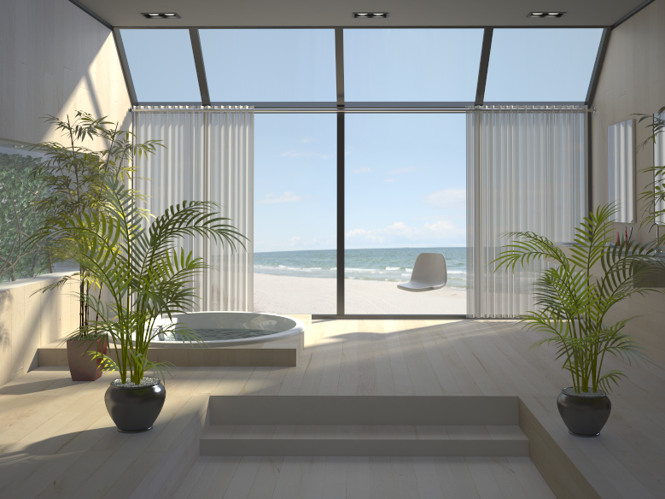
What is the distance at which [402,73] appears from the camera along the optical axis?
17506 mm

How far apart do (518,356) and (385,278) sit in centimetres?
1215

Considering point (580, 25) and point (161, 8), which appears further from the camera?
point (580, 25)

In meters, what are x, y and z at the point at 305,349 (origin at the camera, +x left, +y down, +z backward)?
(0.21, 0.78, -6.04)

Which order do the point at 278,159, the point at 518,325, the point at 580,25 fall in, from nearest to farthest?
1. the point at 580,25
2. the point at 518,325
3. the point at 278,159

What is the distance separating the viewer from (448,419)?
4556mm

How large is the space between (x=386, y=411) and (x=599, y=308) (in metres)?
1.46

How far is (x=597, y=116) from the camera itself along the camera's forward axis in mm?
7160

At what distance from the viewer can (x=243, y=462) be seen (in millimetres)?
4235

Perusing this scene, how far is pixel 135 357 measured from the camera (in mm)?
3600

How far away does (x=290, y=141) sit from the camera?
17.6 metres

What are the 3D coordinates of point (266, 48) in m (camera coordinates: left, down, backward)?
(1.54, -4.68, -17.34)

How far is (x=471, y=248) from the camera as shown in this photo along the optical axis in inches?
289

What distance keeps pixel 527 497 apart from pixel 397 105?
455 cm

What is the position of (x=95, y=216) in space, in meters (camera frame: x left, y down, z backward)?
(1.14, -0.16, -3.66)

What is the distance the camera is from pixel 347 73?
17.6 m

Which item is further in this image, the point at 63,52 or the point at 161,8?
the point at 161,8

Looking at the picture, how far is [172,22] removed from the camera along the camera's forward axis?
6639 millimetres

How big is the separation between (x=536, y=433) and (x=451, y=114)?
14.0m

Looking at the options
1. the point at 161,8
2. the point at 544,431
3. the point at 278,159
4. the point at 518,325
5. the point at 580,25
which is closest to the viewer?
the point at 544,431

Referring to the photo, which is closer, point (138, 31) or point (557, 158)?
point (557, 158)

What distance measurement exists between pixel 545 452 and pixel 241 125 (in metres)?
4.58

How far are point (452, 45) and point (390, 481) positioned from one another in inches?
584
